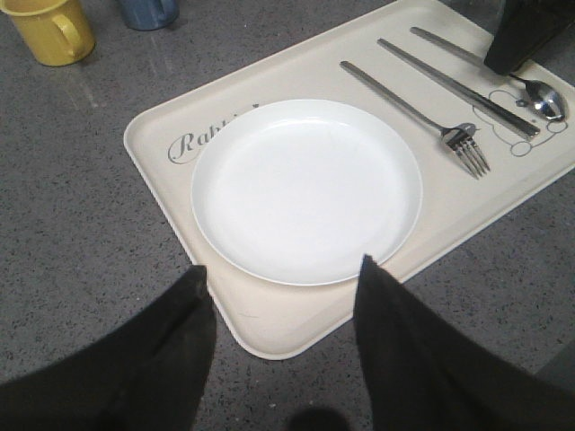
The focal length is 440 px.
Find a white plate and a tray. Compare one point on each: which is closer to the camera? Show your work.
White plate: at (306, 186), depth ~ 37.0 cm
Tray: at (274, 319), depth ~ 30.7 cm
Comparison: 30.7 < 37.0
Closer: tray
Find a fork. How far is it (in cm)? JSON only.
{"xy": [458, 138], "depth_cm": 37.7}
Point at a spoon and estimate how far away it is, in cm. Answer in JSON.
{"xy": [545, 99], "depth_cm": 41.0}
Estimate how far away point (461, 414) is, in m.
0.066
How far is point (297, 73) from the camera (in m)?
0.457
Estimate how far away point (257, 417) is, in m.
0.273
